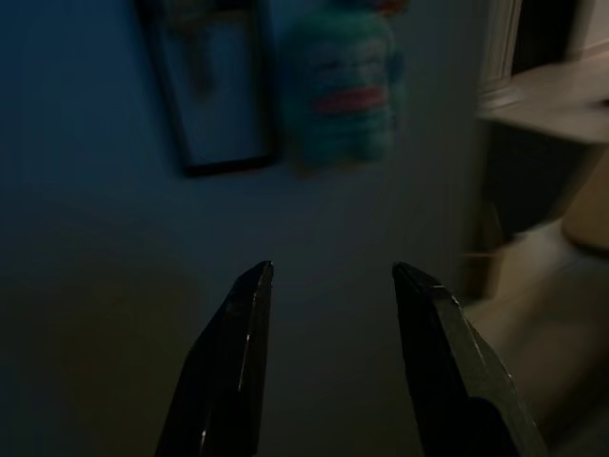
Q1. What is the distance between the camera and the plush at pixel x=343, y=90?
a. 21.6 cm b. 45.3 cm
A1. a

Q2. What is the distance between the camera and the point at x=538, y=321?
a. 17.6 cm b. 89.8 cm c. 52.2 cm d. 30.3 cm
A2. b

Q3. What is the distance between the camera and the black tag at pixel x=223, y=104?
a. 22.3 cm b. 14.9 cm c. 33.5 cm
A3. a

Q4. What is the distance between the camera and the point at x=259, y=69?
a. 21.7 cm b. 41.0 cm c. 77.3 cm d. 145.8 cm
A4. a

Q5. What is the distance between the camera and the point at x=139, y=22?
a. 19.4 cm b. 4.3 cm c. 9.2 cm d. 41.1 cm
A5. a

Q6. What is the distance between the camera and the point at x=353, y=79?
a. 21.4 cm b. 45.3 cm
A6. a

